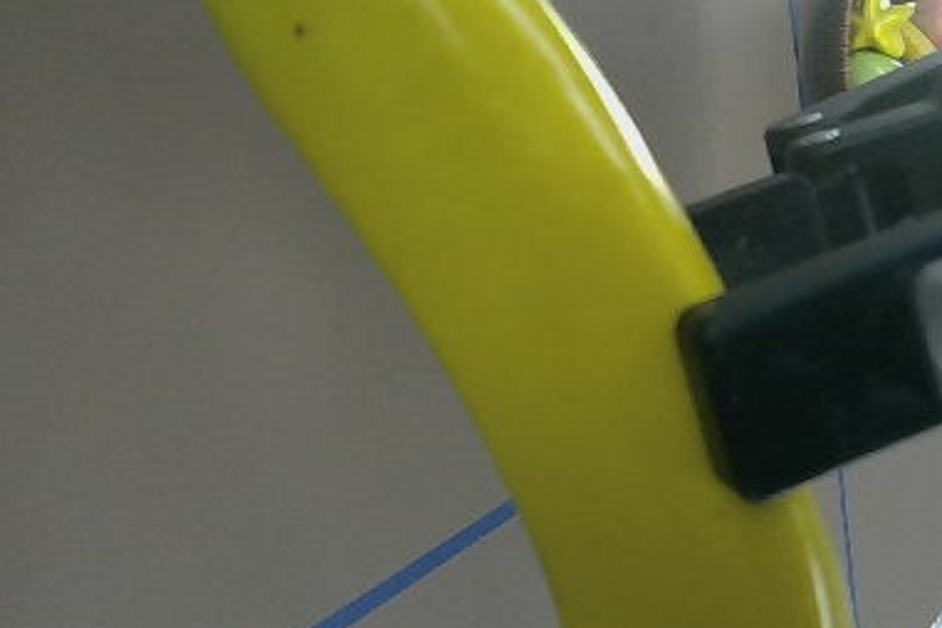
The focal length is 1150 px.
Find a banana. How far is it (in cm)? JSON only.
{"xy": [377, 6], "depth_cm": 13.2}
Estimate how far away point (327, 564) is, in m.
0.520
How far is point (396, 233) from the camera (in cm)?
13.8
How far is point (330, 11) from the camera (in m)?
0.133
